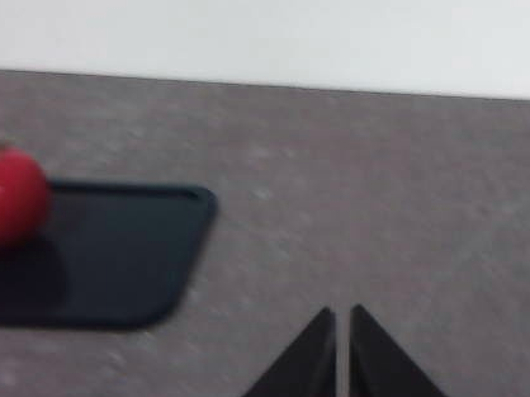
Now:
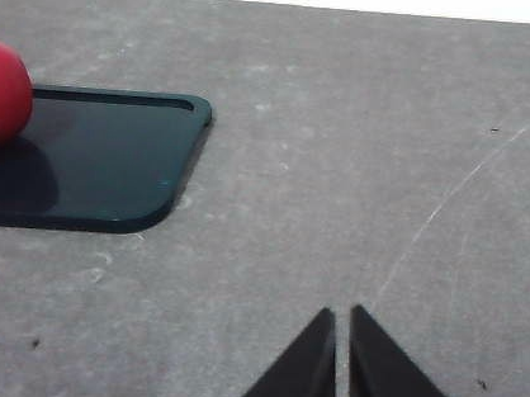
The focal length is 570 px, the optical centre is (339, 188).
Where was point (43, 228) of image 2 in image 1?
[58, 329]
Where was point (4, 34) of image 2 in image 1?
[19, 127]
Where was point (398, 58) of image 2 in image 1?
[390, 139]
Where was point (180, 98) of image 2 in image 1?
[186, 189]
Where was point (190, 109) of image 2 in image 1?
[195, 200]
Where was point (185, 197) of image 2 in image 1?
[192, 292]
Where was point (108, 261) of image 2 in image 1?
[118, 362]
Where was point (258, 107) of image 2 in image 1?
[259, 194]
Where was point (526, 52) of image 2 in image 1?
[512, 128]
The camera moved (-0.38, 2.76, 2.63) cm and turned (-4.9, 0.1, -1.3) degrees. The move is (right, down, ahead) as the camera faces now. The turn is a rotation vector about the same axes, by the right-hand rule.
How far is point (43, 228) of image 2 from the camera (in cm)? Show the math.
Match in image 1: (58, 329)
Lens distortion: small
Without the rotation = (58, 329) rotated by (4.9, -0.1, 1.3) degrees = (59, 272)
Parallax in y = 272 - 228 = 44 px
Pixels from centre = 272 - 188 = 84 px
Depth = (focal length * move down - pixels from centre * move ahead) / parallax = (570 * 2.76 - 84 * 2.63) / 44 = (1573.2 - 220.92) / 44 = 1352.28 / 44 = 30.7 cm
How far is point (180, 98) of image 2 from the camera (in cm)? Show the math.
Match in image 1: (186, 189)
Lens distortion: small
Without the rotation = (186, 189) rotated by (4.9, -0.1, 1.3) degrees = (185, 137)
Parallax in y = 137 - 98 = 39 px
Pixels from centre = 137 - 188 = -51 px
Depth = (focal length * move down - pixels from centre * move ahead) / parallax = (570 * 2.76 - (-51) * 2.63) / 39 = (1573.2 - (-134.13)) / 39 = 1707.33 / 39 = 43.8 cm
